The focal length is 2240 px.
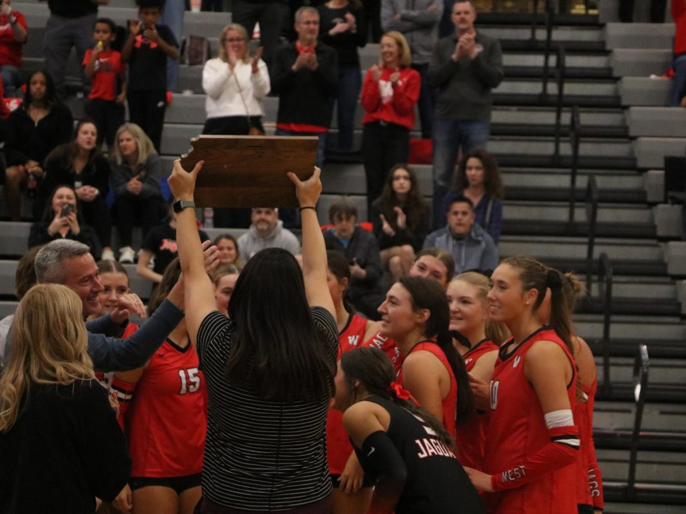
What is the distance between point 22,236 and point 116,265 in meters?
8.16

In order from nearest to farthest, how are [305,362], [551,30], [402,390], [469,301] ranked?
[305,362] → [402,390] → [469,301] → [551,30]

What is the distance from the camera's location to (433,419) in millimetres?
8579

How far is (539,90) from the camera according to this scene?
77.3ft

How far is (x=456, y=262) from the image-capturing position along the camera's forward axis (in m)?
17.3

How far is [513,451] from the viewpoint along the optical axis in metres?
9.03

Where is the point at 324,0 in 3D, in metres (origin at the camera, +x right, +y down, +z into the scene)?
(-0.19, -2.70, 23.55)

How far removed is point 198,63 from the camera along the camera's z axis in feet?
77.0

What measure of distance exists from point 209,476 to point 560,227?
13.4 m

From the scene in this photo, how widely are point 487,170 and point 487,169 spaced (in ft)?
0.05

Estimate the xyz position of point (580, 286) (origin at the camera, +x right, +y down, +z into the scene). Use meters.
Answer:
(1.10, 0.14, 10.40)

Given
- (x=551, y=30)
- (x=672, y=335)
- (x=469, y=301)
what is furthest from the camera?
(x=551, y=30)

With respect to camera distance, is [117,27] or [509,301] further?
[117,27]

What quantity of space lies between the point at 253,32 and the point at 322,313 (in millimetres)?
16205

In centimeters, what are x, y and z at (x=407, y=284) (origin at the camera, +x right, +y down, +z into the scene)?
(29, 13, 1007)

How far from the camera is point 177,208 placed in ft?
25.0

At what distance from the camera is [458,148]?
66.3ft

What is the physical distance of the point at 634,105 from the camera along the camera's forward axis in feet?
74.8

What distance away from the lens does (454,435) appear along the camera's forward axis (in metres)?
9.74

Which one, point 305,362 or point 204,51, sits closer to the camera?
point 305,362

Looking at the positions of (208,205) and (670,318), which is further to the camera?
(670,318)

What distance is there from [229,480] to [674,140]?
580 inches

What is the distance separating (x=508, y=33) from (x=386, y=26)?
2.88 metres
